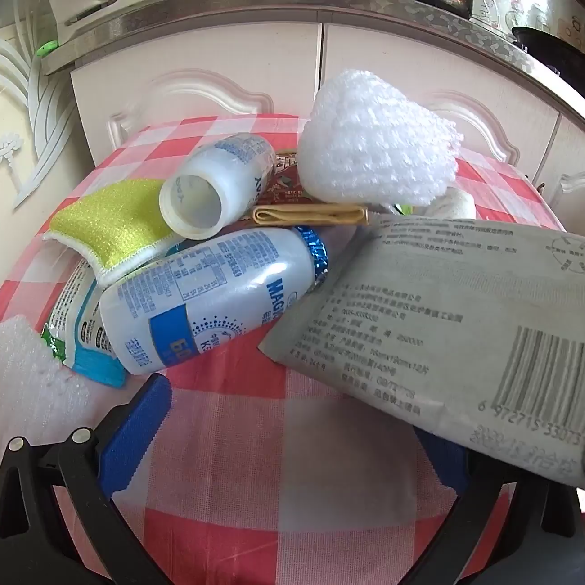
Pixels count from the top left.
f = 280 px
[request] Tell me how wide the bottle seen at column 186, row 303 is. (Unit: m) Roughly is fine. Reply in plain English.
[reply] That'd be about 0.04 meters.
